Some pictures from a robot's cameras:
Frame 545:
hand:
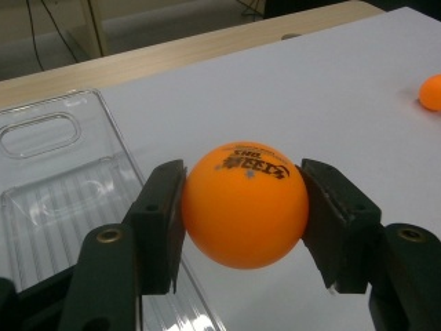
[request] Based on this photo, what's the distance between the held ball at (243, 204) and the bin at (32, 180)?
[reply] 0.243 m
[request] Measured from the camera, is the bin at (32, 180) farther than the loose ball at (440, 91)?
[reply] no
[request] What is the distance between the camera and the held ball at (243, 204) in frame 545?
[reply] 0.073 m
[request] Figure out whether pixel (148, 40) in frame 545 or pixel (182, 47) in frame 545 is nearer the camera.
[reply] pixel (182, 47) in frame 545
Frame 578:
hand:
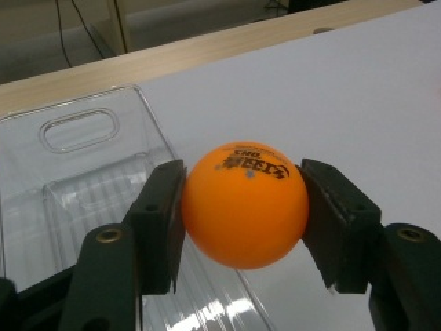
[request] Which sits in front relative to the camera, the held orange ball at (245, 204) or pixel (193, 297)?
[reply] the held orange ball at (245, 204)
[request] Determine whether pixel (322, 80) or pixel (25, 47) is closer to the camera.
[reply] pixel (322, 80)
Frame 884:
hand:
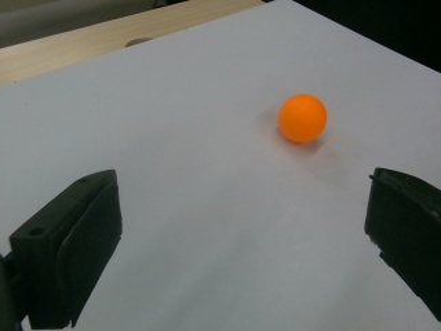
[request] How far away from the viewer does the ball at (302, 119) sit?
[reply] 0.238 m
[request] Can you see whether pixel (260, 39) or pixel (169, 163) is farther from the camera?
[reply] pixel (260, 39)
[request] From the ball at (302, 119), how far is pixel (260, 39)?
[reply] 0.180 m
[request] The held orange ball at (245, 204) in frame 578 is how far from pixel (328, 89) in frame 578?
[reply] 0.316 m
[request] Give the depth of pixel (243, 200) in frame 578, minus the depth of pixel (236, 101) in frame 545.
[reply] -0.266 m
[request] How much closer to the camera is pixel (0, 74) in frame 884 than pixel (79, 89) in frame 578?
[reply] 0.062 m
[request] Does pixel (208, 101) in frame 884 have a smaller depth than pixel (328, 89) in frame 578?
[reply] yes
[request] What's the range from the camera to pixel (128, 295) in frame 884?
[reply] 0.167 m
